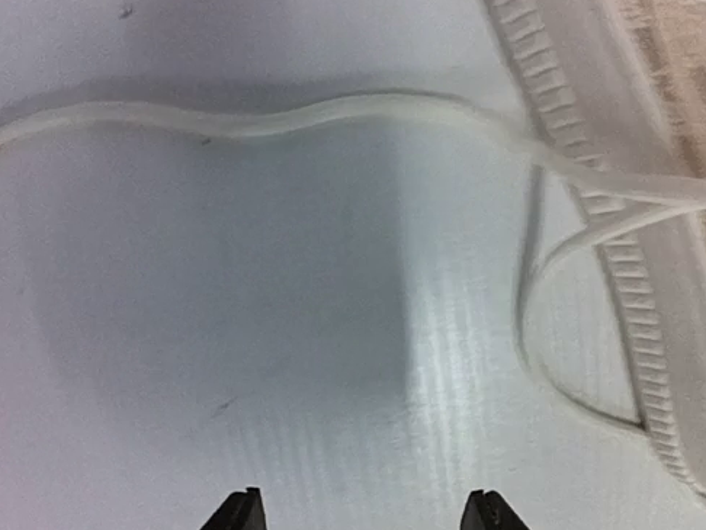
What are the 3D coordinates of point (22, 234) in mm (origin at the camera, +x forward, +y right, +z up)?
(128, -101, 9)

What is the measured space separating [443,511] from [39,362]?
5.49 inches

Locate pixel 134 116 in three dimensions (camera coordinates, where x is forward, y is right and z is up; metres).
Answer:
(0.124, -0.061, 0.041)

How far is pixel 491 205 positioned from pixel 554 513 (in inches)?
4.35

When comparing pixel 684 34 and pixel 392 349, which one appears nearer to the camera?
pixel 684 34

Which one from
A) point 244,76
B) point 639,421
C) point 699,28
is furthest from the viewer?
point 639,421

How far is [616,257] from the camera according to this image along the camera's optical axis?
0.422 ft

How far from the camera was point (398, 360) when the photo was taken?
0.138m

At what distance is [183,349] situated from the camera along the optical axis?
13.5cm

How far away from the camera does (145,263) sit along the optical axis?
5.16 inches

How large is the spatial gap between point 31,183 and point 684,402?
0.202m

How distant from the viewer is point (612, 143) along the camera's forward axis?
0.103 m

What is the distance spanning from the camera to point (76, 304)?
0.434 feet

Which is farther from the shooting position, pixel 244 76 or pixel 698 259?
pixel 244 76

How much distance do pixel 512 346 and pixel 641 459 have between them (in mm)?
74

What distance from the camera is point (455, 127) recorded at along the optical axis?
128 millimetres

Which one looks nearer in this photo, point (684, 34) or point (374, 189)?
point (684, 34)

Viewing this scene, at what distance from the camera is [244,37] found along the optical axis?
0.122m

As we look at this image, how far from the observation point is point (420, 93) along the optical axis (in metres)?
0.126

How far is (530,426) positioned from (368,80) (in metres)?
0.114

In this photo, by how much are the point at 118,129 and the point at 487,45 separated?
0.105m

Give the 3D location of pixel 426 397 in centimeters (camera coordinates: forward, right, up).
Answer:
(14.0, 2.1, -3.9)

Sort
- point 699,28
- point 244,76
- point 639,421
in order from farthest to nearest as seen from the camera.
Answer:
point 639,421, point 244,76, point 699,28
